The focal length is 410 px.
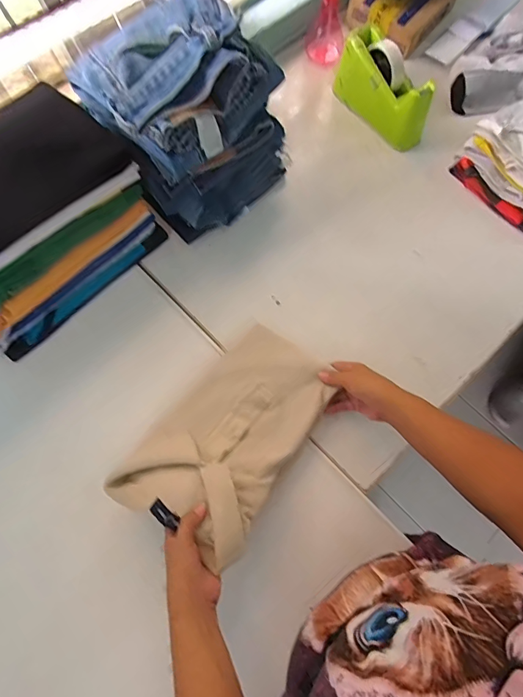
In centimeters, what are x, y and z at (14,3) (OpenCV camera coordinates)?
(-45.9, -64.2, 75.9)

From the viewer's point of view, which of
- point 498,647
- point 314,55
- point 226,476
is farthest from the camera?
point 314,55

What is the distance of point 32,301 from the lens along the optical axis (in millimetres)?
595

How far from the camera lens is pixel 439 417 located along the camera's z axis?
0.454m

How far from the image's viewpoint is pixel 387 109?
757 millimetres

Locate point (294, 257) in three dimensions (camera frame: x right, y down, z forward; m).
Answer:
(0.058, -0.160, 0.720)

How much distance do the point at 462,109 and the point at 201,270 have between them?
0.645 m

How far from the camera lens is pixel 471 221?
72.9cm

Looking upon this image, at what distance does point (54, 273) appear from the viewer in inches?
23.66

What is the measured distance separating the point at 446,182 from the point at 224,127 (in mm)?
438

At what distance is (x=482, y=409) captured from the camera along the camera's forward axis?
1314mm

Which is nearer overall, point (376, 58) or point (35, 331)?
point (35, 331)

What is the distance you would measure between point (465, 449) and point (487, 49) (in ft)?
2.928

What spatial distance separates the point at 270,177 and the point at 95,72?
288 millimetres

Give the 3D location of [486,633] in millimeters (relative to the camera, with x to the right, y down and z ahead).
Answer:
(137, 173, 247)

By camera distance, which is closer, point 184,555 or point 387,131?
point 184,555

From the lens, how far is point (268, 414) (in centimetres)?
56.4

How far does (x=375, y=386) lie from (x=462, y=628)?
28.3 cm

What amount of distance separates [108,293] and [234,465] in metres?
0.346

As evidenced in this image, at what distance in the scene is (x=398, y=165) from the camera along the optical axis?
30.99 inches

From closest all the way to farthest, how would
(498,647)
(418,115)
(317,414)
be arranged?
(498,647)
(317,414)
(418,115)

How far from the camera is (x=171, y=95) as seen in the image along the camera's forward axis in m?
0.526

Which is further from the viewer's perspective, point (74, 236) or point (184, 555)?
point (74, 236)
